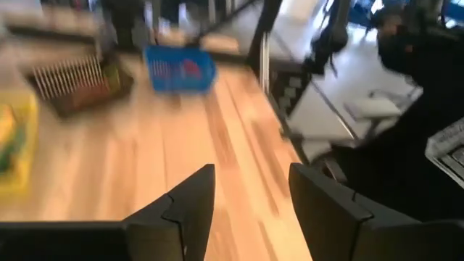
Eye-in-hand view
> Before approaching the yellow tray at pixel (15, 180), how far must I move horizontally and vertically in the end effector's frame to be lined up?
269 mm left, then 92 mm down
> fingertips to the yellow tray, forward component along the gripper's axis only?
142 mm
